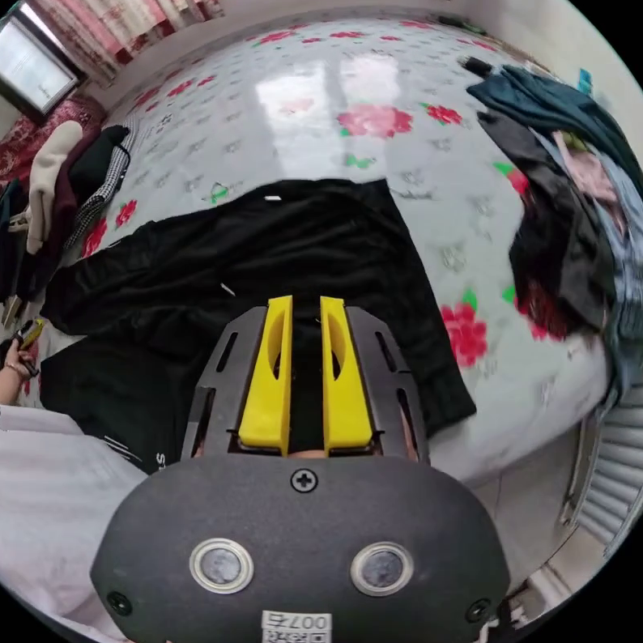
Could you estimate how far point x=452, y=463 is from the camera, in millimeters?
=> Point x=452, y=463 sits about 197 mm away.
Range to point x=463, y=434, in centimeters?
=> About 20.2 cm from the camera.
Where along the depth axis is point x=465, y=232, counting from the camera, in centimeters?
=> Around 23.8 cm.
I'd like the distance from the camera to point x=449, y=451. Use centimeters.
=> That's 20.0 cm.
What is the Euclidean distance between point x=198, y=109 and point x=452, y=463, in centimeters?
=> About 87.2 cm, straight-line.
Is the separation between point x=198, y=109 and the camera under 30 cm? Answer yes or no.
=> no
